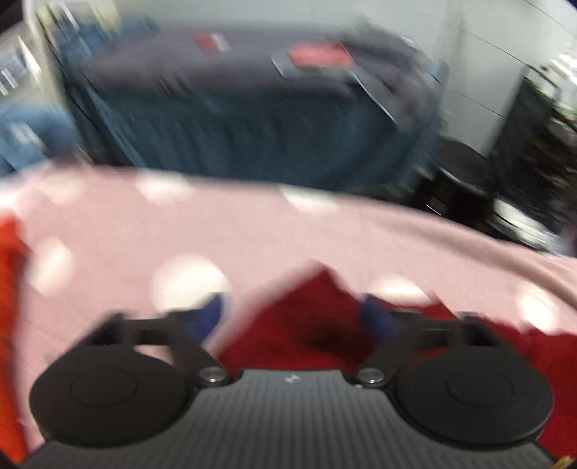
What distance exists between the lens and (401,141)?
0.608 metres

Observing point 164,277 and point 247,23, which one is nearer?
point 164,277

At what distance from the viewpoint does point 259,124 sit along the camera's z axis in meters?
0.676

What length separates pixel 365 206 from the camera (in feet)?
1.041

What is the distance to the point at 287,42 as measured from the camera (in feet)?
2.364

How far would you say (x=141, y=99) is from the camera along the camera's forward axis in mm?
772

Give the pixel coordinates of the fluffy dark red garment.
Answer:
(310, 332)

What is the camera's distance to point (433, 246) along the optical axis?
280mm

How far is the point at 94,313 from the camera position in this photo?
0.207 meters

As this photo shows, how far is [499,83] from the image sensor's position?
75.7 cm

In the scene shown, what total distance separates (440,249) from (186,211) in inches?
11.75

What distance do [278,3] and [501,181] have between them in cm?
123.2

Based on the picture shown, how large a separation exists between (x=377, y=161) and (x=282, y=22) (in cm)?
92.6

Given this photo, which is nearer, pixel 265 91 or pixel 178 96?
pixel 265 91

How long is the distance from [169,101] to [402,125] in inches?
27.44

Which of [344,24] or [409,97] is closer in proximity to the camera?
[409,97]

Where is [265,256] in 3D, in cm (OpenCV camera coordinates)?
(-2.6, 2.3, 26.7)

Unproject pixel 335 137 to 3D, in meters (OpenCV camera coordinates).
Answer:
(0.104, -0.230, 0.610)
